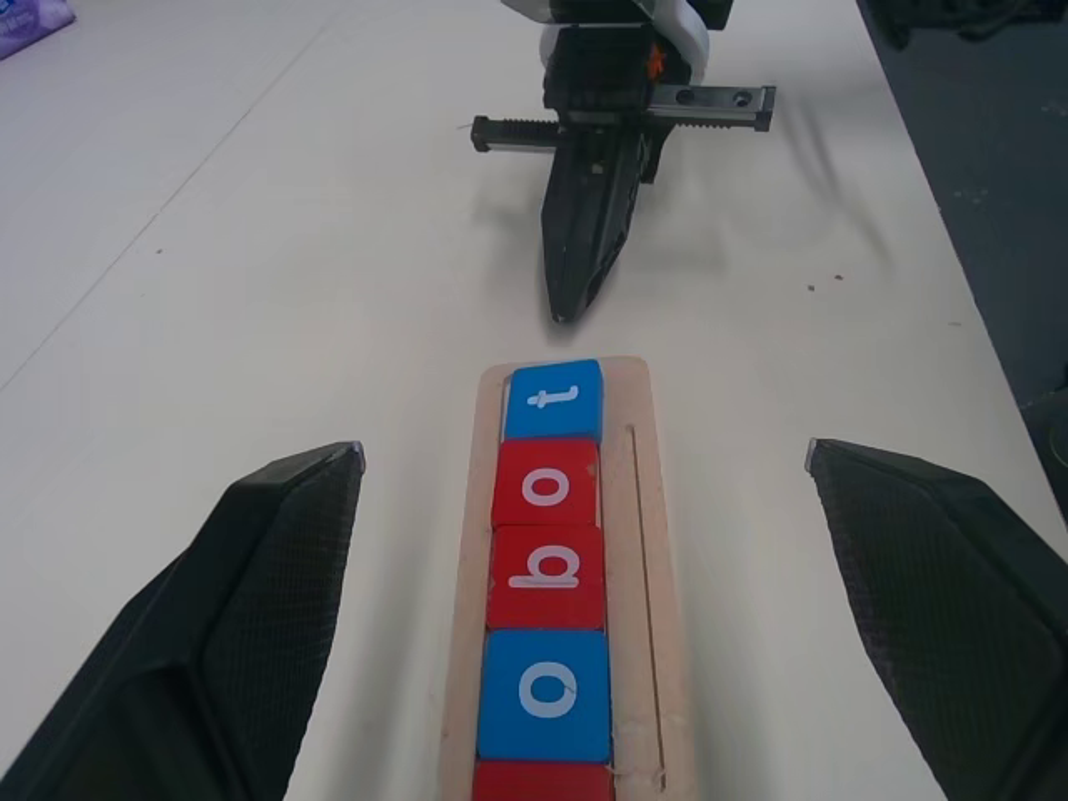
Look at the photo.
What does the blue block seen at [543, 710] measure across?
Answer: ~2.5 cm
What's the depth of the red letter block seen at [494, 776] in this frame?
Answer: ~12.2 cm
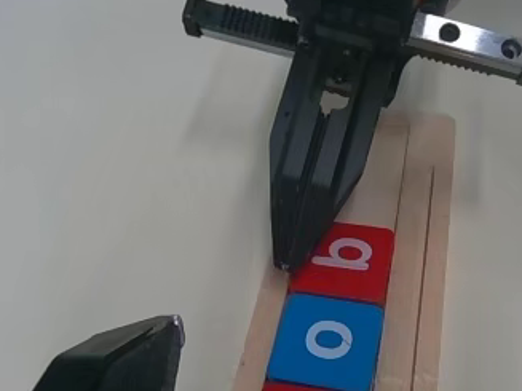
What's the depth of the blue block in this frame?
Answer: ~20.1 cm
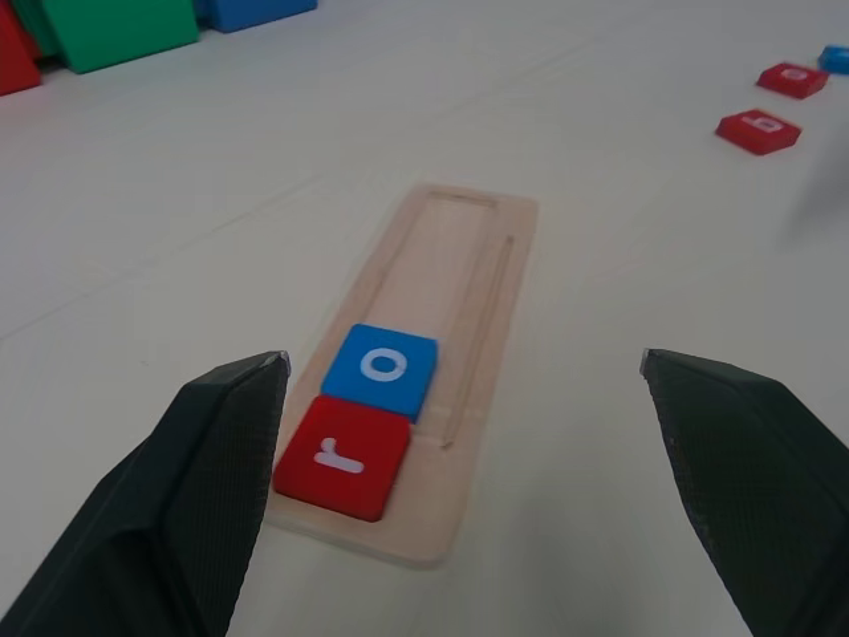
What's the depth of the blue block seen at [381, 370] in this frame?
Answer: ~15.4 cm
